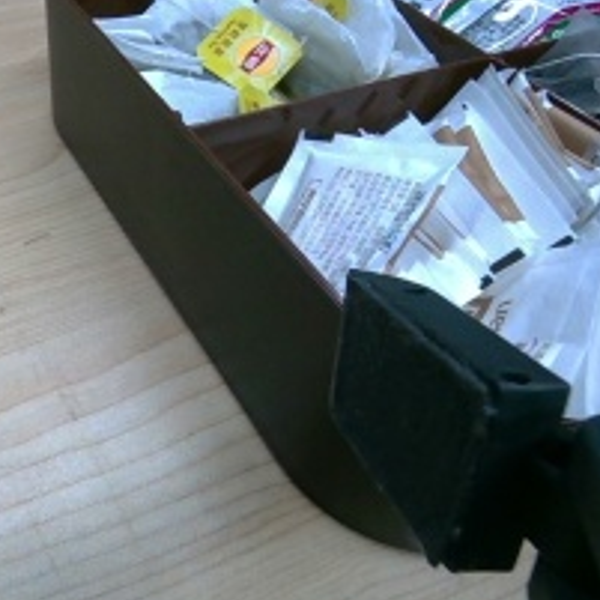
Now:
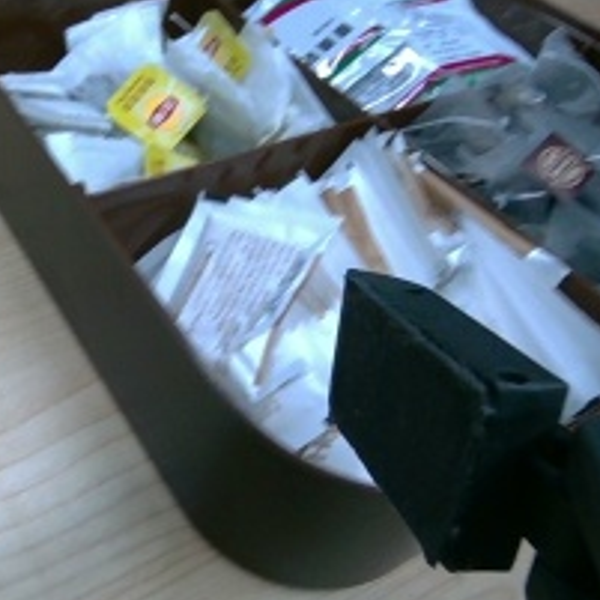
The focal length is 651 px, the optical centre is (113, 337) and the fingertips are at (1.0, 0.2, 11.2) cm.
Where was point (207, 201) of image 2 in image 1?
[308, 141]
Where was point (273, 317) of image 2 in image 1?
[388, 254]
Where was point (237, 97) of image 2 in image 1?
[340, 35]
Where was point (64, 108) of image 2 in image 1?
[155, 50]
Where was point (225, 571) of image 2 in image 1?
[329, 531]
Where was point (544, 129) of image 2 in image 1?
out of view
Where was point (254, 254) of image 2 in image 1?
[364, 190]
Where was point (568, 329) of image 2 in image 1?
out of view
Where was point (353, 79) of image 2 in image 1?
[462, 25]
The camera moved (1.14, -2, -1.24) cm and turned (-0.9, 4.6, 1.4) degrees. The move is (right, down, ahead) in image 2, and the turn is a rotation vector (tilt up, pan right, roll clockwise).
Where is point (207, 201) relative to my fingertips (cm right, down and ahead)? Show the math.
In image 1: (308, 141)
Lens distortion: small
Without the rotation = (308, 141) rotated by (0.9, -4.6, -1.4) degrees = (248, 130)
Shift in y = 130 - 201 = -71 px
Pixels from centre = 130 - 337 = -207 px
Depth = (focal length · move down - pixels from centre · move ahead) / shift = (651 · (-2) - (-207) · (-1.24)) / (-71) = (-1302 - 256.68) / (-71) = -1558.68 / (-71) = 22.0 cm
Right of the camera = (x - centre x) · depth / focal length = (207 - 113) · 22.0 / 651 = 3.2 cm
Down from the camera = (y - centre y) · depth / focal length = (201 - 337) · 22.0 / 651 = -4.6 cm
Offset = (right, down, depth) - fingertips = (3.2, -4.6, 22.0) - (1.0, 0.2, 11.2) = (2.2, -4.8, 10.8) cm
Is that point where the fingertips would close? no
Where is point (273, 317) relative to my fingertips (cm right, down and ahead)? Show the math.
In image 1: (388, 254)
Lens distortion: small
Without the rotation = (388, 254) rotated by (0.9, -4.6, -1.4) degrees = (327, 240)
Shift in y = 240 - 317 = -77 px
Pixels from centre = 240 - 337 = -97 px
Depth = (focal length · move down - pixels from centre · move ahead) / shift = (651 · (-2) - (-97) · (-1.24)) / (-77) = (-1302 - 120.28) / (-77) = -1422.28 / (-77) = 18.5 cm
Right of the camera = (x - centre x) · depth / focal length = (273 - 113) · 18.5 / 651 = 4.5 cm
Down from the camera = (y - centre y) · depth / focal length = (317 - 337) · 18.5 / 651 = -0.6 cm
Offset = (right, down, depth) - fingertips = (4.5, -0.6, 18.5) - (1.0, 0.2, 11.2) = (3.5, -0.8, 7.3) cm
Is that point where the fingertips would close? no
